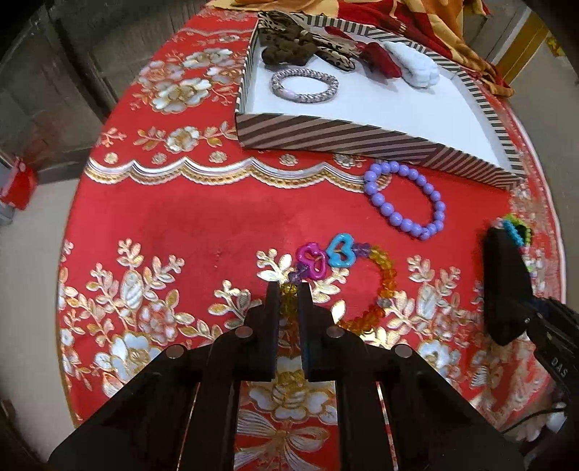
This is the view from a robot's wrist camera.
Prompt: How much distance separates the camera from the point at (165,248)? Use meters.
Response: 0.132

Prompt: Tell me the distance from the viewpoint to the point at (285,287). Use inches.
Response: 5.2

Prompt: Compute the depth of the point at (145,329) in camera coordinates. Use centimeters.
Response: 11.7

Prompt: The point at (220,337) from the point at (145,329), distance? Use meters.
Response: 0.081

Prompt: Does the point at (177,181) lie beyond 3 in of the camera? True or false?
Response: True

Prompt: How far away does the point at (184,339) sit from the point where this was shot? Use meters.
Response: 0.118

